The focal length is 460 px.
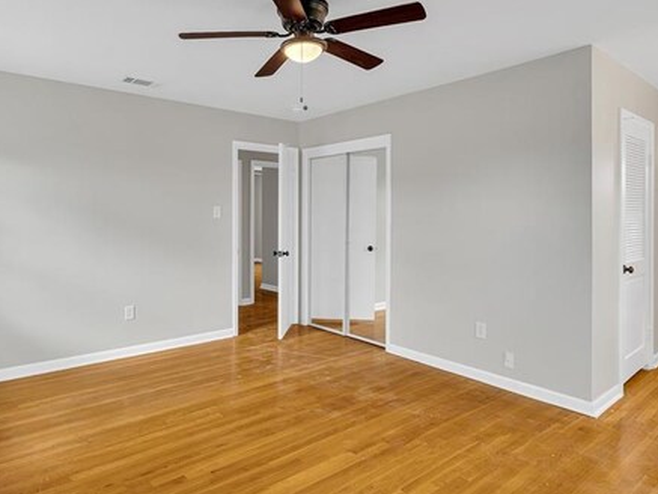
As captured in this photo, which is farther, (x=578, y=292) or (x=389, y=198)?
(x=389, y=198)

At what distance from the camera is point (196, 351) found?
4518 millimetres

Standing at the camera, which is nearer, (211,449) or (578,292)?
(211,449)

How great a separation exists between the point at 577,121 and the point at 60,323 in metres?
4.30

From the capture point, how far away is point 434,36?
2.92m

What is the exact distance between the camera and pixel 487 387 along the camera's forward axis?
3.71 metres

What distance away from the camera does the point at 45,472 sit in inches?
94.4

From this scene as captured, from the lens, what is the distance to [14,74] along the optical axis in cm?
357

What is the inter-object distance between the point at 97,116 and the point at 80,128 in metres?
0.19

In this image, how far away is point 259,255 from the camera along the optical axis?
920cm

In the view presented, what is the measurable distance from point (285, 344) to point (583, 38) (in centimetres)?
364

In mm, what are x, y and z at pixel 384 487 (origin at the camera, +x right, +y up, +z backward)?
(266, -1166, -2349)

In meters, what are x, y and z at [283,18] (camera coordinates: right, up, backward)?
(-0.22, 1.08, -2.14)

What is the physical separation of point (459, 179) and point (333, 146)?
166 centimetres

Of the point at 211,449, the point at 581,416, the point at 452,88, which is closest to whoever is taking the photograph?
the point at 211,449

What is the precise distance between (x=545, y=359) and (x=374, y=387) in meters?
1.26

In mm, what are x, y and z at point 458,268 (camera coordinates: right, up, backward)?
(1076, -174, -3967)

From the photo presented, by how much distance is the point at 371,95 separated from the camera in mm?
4364

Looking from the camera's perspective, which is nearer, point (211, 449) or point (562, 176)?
point (211, 449)

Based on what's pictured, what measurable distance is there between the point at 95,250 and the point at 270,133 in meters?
2.30

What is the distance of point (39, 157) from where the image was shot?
3719 millimetres

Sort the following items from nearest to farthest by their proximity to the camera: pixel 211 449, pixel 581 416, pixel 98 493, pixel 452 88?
pixel 98 493 < pixel 211 449 < pixel 581 416 < pixel 452 88

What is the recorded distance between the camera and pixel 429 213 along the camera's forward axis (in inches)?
164
